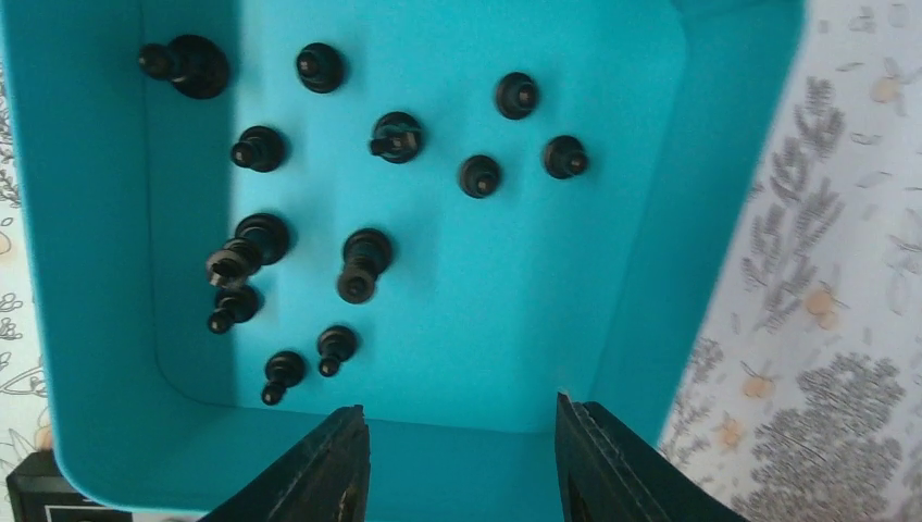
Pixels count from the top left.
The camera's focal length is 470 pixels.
the 3d offset from hand to the black pawn @ (258,151) in hand frame
In centimeters, please.
Answer: Should be 7.0 cm to the left, 4.1 cm up and 7.6 cm forward.
